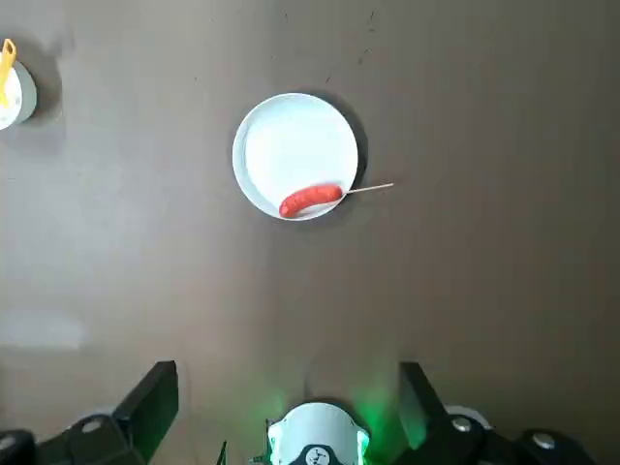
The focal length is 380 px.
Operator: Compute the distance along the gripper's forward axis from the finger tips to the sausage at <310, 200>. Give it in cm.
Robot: 40.8 centimeters
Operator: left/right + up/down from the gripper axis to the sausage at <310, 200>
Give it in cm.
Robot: 0.6 centimeters right; 5.8 centimeters up
